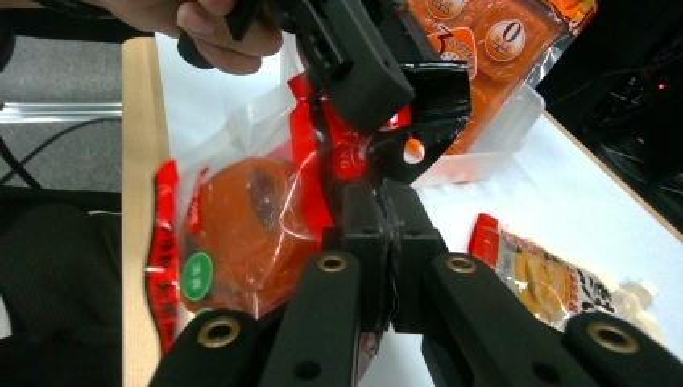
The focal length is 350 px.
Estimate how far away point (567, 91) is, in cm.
140.2
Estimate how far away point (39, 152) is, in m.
1.065
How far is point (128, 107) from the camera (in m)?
0.365
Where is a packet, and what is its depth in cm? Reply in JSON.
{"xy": [561, 291], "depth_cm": 28.2}
